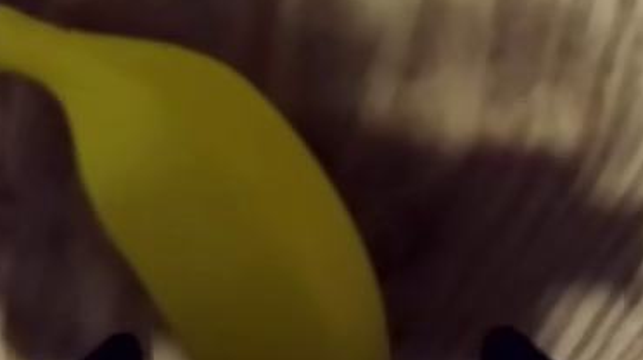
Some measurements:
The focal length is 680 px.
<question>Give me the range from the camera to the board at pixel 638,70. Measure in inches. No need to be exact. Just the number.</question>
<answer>4</answer>
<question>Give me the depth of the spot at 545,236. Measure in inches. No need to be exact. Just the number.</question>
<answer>5</answer>
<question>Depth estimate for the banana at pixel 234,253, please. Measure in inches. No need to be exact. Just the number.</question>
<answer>4</answer>
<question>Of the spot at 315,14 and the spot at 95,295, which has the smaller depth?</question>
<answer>spot at 315,14</answer>
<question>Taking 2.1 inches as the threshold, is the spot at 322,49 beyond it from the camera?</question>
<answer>Yes</answer>
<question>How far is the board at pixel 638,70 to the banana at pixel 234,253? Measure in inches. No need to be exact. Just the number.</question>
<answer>3</answer>
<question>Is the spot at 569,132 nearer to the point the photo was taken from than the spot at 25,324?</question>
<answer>Yes</answer>
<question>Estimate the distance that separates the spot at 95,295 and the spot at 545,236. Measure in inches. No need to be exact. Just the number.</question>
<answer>4</answer>
